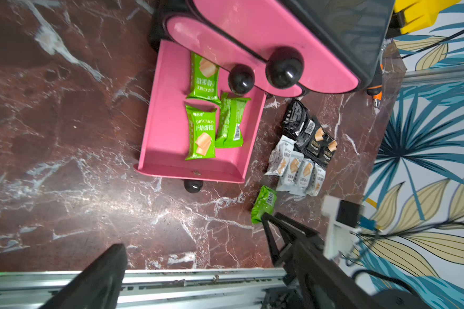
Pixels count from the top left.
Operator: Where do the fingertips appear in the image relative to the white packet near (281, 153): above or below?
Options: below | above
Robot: below
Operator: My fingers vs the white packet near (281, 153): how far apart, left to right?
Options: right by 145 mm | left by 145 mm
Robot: right by 145 mm
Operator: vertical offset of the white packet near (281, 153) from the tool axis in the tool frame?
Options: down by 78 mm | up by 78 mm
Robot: down by 78 mm
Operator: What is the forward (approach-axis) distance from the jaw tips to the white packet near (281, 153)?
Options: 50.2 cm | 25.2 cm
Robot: 25.2 cm
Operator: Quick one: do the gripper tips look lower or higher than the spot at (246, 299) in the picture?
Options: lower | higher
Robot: higher
